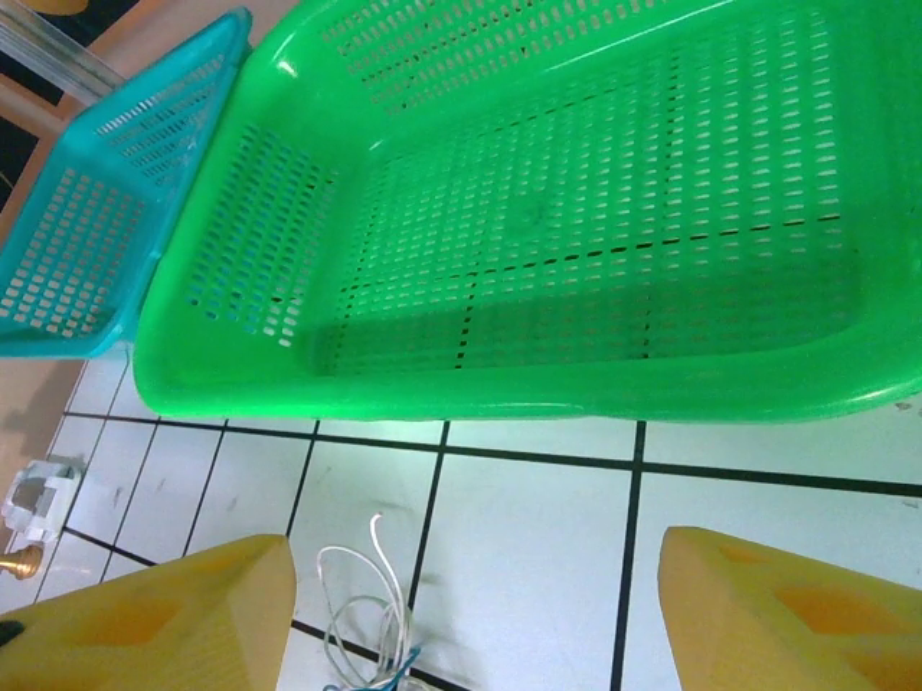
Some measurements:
Operator: How much do I need to move up or down, in my own frame, to center the gripper on the tile near <516, 603> (cm)? Answer in JSON. Positive means up.
Robot: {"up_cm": -12.6}
Operator: If the hand keeps moving straight where it points, how far until the fingertips are level with the green basket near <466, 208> (cm)? Answer in JSON.
Robot: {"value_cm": 26.6}
Operator: Based on this wrist cam shot, is the tile near <516, 603> left of where the TCP is now? Answer in JSON.
Robot: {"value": false}
